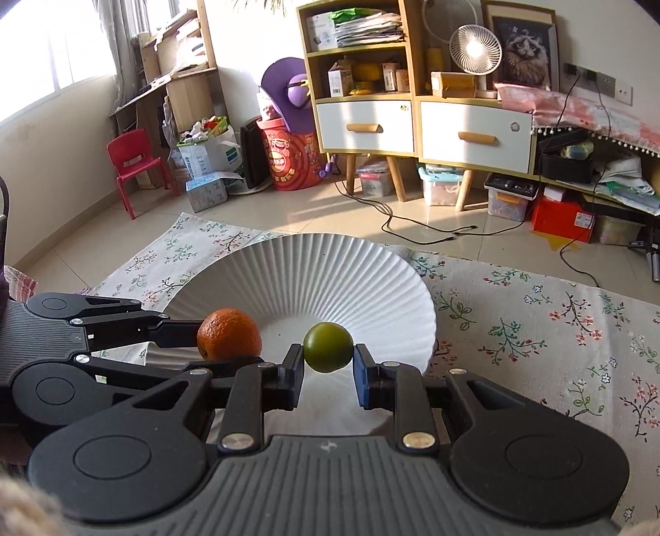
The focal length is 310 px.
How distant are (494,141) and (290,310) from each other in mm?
864

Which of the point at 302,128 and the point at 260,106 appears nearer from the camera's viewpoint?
the point at 302,128

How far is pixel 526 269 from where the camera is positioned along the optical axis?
73.6 centimetres

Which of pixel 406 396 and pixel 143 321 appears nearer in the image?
pixel 406 396

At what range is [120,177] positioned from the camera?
143.3 centimetres

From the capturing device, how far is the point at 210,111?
1545 mm

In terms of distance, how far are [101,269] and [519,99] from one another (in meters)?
1.719

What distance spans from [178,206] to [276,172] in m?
0.607

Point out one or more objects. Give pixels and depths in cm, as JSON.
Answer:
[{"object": "wide white ribbed plate", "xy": [330, 271], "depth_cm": 26.1}, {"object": "small green fruit", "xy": [327, 347], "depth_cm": 14.5}, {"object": "flowered cloth", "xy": [536, 330], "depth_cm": 20.2}]

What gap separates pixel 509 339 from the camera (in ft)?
0.666

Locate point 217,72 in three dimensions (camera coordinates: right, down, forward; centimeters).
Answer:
(-63.4, -119.4, 138.7)

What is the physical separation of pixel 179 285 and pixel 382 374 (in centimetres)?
29.0

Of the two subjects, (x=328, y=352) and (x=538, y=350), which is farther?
(x=538, y=350)

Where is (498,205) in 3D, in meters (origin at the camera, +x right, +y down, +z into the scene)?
(0.587, -0.259, 0.916)

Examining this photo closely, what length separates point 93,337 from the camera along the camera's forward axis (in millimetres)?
133

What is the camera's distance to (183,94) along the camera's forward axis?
4.396 feet

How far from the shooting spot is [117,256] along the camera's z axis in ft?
3.876

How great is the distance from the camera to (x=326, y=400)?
0.177m
